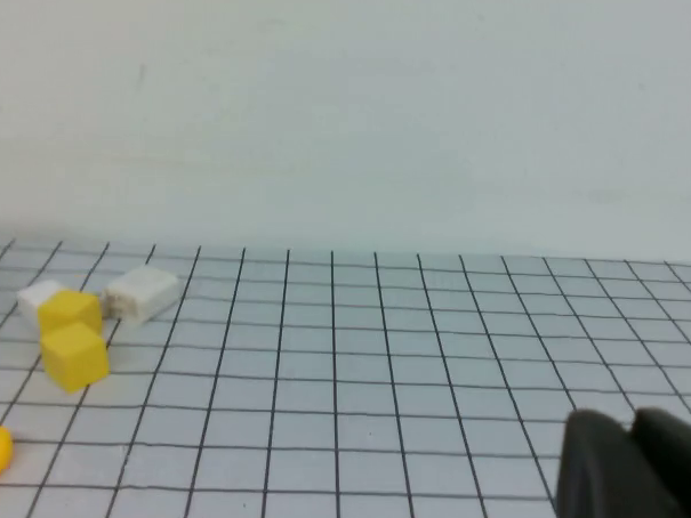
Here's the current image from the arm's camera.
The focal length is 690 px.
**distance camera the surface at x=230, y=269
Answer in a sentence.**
From the viewpoint of this photo, the surface at x=230, y=269 is 74.7cm away.

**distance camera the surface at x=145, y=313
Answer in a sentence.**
The range from the camera to the surface at x=145, y=313 is 64.3cm.

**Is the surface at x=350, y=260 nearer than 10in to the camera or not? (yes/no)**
No

